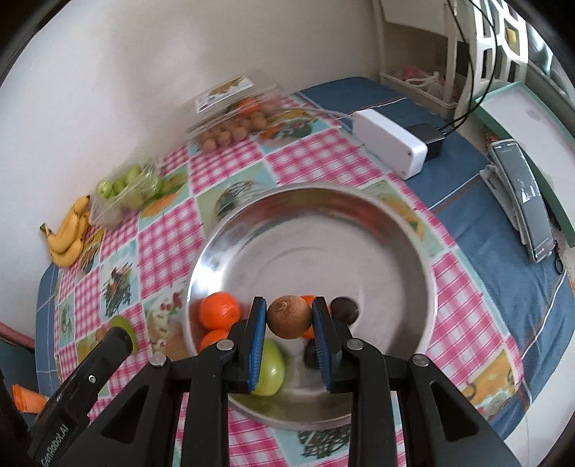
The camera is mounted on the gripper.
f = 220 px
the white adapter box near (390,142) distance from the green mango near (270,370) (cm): 27.1
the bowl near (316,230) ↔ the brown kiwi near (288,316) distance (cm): 13.7
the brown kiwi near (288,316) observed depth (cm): 10.7
